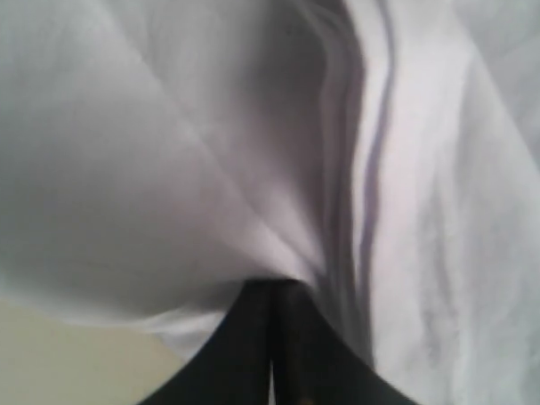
Measured from the camera, point (344, 377) is 7.2 centimetres away.
Measured point to point, point (258, 356) and point (270, 316) are 1.8 centimetres apart.
Relative to point (161, 389), point (119, 400) is further back by 8.5 centimetres.
Measured from the camera, point (258, 356) is 8.0 centimetres away.
The distance of point (119, 400) from point (344, 377) is about 11.1 centimetres.
